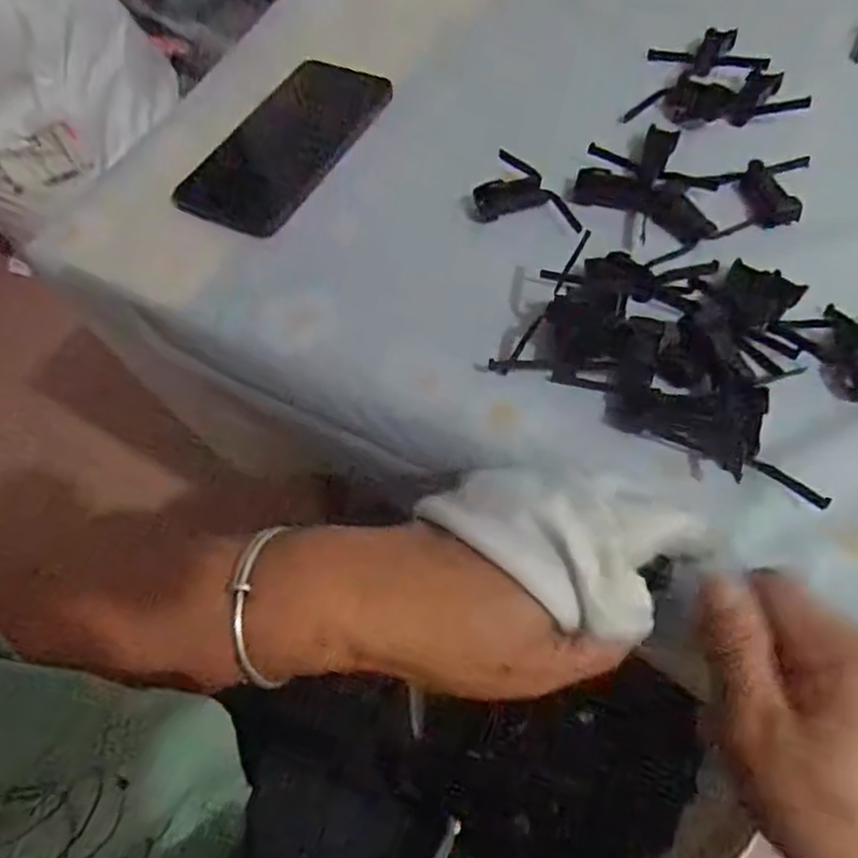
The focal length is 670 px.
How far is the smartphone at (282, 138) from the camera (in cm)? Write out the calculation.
Opposite edges: (212, 222), (364, 72)
Actual span across the line of sight ~ 14.6 cm
Apparent span = sqrt((364 - 212)**2 + (222 - 72)**2) = 214 px
Distance from the camera = focal length * actual span / apparent span = 670 * 14.6 / 214 = 45.7 cm
